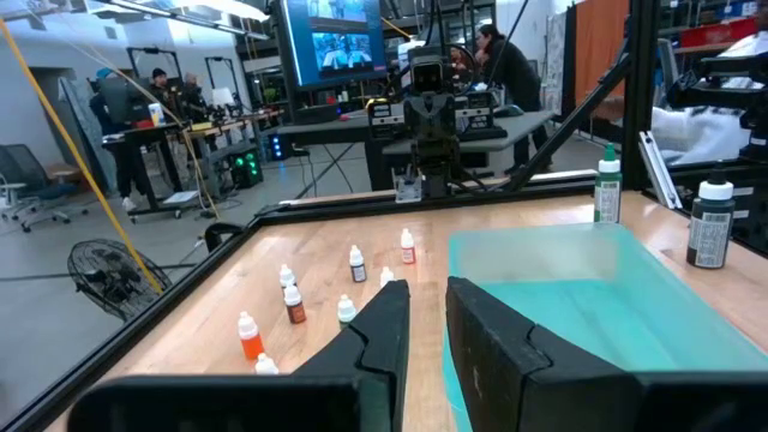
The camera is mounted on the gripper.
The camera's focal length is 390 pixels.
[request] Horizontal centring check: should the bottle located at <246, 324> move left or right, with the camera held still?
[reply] Right
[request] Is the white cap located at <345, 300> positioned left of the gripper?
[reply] Yes
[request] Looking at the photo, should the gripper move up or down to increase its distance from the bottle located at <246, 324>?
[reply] Up
